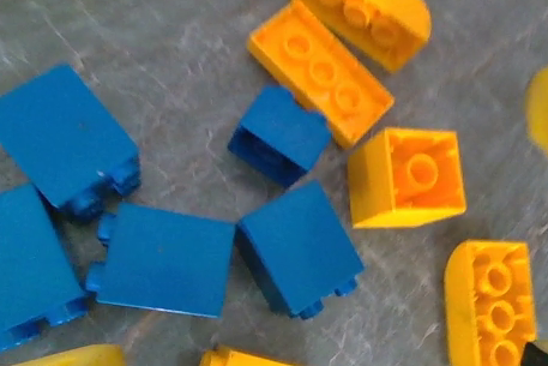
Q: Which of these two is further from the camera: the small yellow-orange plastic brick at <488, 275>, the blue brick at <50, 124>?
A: the small yellow-orange plastic brick
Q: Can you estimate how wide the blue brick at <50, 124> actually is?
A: Somewhere near 4.3 cm.
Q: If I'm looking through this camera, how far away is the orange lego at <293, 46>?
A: The camera is 20.9 cm from the orange lego at <293, 46>.
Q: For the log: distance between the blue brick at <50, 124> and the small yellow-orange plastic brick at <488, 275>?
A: Somewhere around 18.1 cm.
